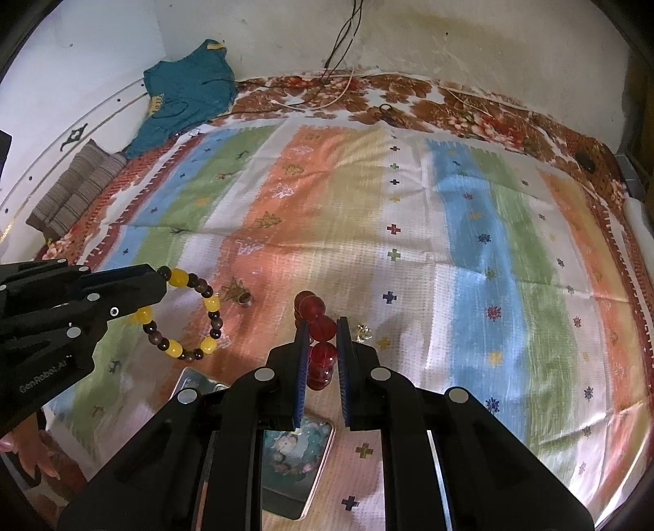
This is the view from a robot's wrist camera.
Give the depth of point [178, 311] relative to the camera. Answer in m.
0.283m

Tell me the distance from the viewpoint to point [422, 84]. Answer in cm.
63.7cm

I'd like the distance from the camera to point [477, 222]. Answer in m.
0.349m

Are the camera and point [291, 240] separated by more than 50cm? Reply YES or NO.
NO

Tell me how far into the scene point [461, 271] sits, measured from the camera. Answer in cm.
29.3cm

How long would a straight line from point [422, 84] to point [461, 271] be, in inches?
28.7in

